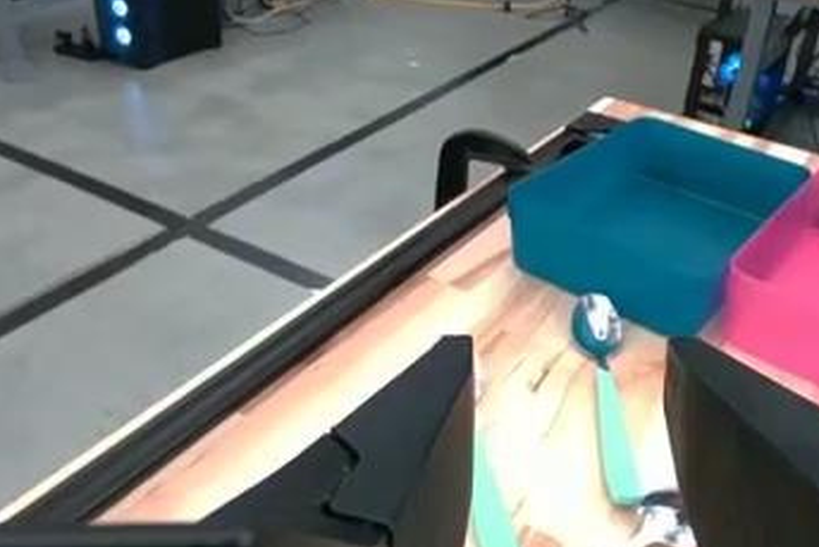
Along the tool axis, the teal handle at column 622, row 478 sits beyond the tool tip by 11.2 inches.
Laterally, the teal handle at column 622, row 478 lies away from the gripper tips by 2.4 inches right.
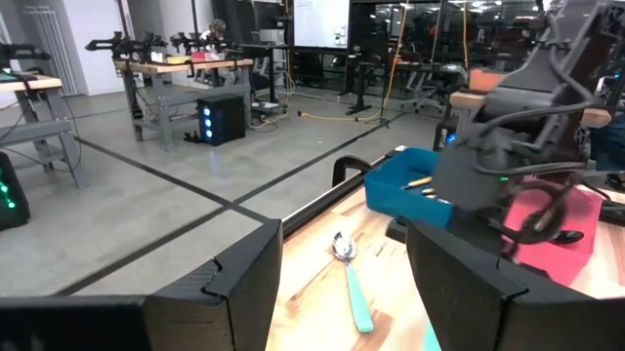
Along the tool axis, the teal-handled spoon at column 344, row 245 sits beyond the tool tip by 13.6 inches.
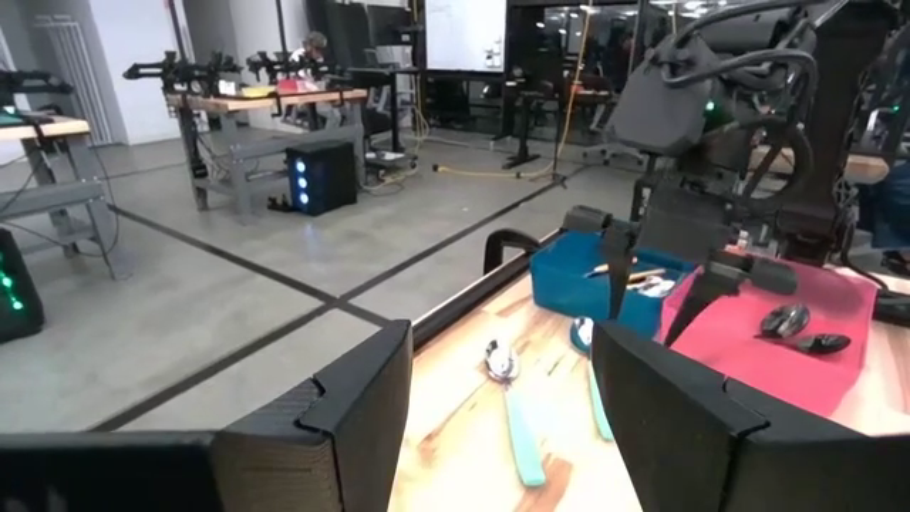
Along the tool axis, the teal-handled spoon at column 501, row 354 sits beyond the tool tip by 13.8 inches.
